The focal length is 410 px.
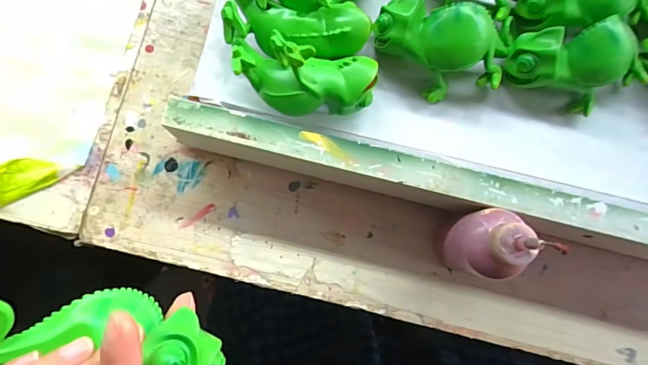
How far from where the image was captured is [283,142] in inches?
8.99

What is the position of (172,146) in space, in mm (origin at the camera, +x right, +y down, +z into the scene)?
(-103, -25, 283)

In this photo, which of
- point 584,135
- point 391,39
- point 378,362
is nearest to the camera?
point 391,39

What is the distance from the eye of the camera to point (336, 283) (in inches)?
10.72

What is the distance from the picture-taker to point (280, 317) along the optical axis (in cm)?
47.7

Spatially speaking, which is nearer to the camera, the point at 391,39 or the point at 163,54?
the point at 391,39

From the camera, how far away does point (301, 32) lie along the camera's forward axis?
24.9cm

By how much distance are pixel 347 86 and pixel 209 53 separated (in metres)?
0.105

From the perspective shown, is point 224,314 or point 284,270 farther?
point 224,314

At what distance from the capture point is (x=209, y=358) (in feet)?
0.522

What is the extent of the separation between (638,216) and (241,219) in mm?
238

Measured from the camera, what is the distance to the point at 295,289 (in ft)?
0.889

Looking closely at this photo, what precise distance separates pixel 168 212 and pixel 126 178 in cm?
3.7

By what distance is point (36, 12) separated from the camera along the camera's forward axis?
29.8 cm

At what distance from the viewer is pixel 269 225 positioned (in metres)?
0.277

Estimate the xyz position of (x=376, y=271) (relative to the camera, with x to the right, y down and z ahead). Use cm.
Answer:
(3.5, 5.9, 27.5)

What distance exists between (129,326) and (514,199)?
195 mm

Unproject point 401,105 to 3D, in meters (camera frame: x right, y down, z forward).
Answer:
(0.053, -0.053, 0.279)

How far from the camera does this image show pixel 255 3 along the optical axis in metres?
0.251

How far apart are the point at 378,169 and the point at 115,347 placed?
0.147m

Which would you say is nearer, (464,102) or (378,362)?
(464,102)

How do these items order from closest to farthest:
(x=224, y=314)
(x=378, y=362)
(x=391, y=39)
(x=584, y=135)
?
1. (x=391, y=39)
2. (x=584, y=135)
3. (x=378, y=362)
4. (x=224, y=314)

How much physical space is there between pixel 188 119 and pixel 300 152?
0.065 meters
